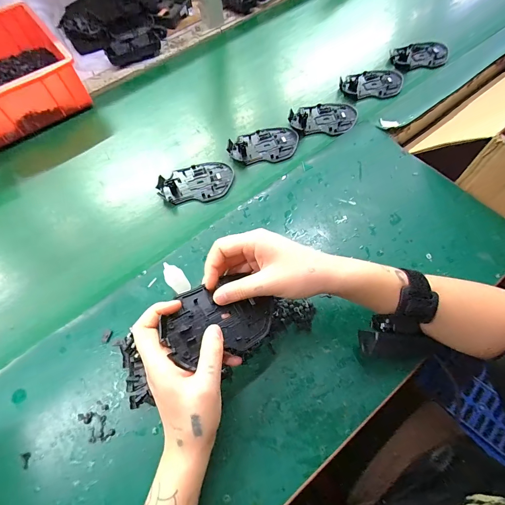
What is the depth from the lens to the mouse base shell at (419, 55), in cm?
57.3
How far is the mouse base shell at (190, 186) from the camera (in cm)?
46.4
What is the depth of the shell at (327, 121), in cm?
51.5
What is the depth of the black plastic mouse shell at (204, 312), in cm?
29.4
